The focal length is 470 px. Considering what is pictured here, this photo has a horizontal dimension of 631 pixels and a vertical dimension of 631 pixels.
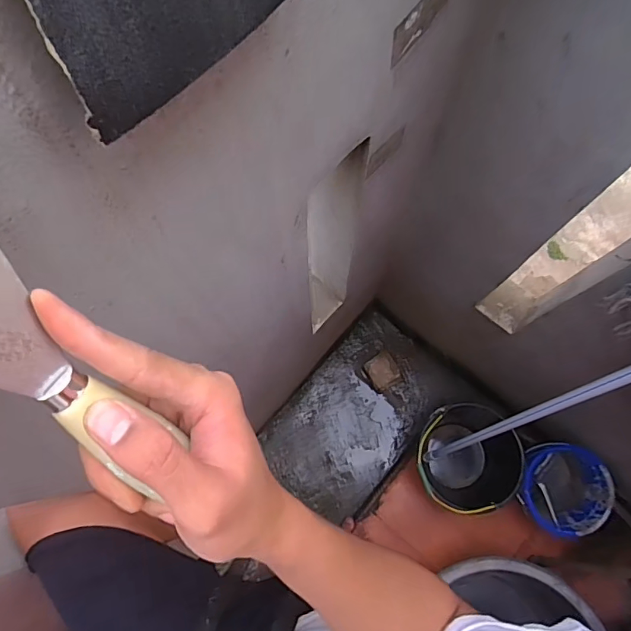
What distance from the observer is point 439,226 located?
923 millimetres

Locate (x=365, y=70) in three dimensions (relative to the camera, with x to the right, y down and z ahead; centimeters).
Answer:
(4.3, -21.2, 40.5)

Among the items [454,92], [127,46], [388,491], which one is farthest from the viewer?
[388,491]

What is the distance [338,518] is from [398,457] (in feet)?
0.884

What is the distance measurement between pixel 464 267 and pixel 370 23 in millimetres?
713

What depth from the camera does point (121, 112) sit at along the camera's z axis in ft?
0.634

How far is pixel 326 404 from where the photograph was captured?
1.562 m

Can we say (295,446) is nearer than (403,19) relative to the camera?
No

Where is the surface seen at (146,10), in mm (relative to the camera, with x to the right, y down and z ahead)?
(-64, -115, 176)

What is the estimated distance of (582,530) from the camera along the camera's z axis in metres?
1.246

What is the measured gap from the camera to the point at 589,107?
538 mm

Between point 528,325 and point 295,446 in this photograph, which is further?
point 295,446

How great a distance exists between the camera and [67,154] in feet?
0.715

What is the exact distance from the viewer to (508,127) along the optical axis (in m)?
0.634

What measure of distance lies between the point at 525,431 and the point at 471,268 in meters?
0.731

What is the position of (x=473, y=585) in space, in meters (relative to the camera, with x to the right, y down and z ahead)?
(0.422, 0.719, 1.247)

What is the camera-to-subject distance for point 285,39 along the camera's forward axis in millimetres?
289

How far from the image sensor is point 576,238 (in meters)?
1.819

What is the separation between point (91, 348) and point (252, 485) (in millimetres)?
94

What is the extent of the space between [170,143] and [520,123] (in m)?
0.521

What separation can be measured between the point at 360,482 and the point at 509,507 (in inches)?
17.35

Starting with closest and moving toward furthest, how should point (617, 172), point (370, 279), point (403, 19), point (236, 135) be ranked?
point (236, 135) < point (403, 19) < point (617, 172) < point (370, 279)

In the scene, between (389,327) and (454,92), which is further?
(389,327)
